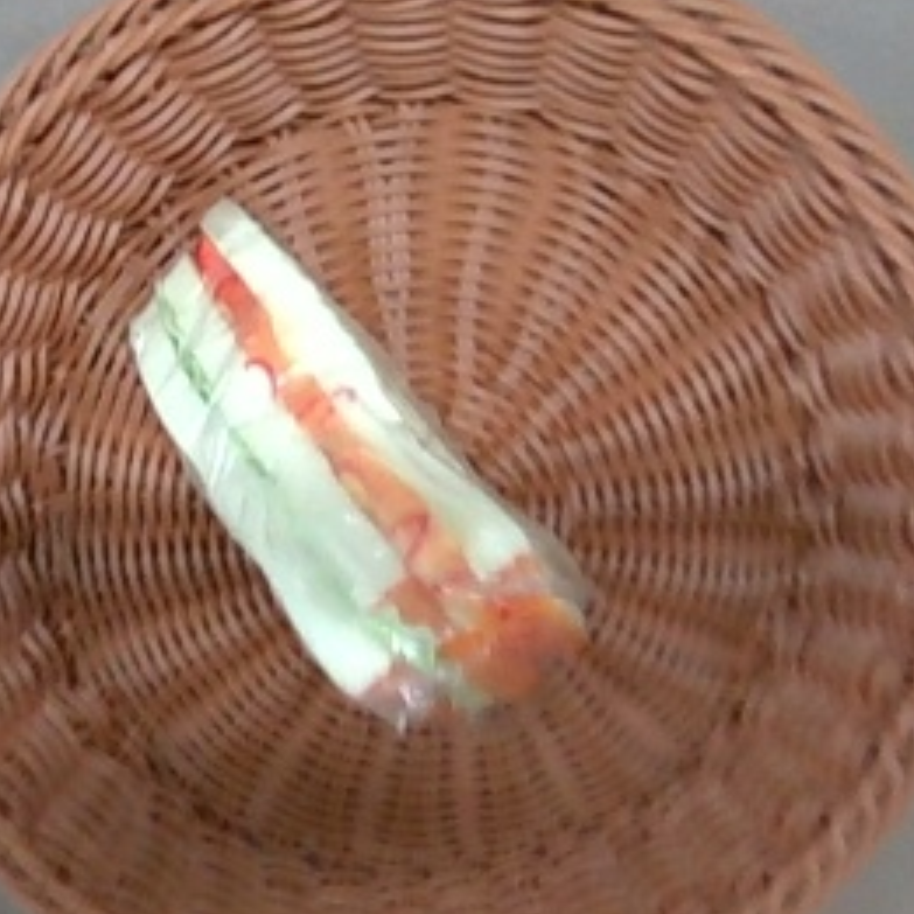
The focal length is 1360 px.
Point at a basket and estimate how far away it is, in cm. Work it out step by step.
Position in the image: (8, 751)
Edge pixels: (13, 892), (825, 79)
Size in the image = sqrt((825 - 13)^2 + (892 - 79)^2) = 1149 px
True size: about 28.8 cm
Depth = focal length * true size / size in the image = 1360 * 28.8 / 1149 = 34.1 cm
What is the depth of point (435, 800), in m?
0.398
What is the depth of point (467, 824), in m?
0.401
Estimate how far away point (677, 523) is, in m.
0.376
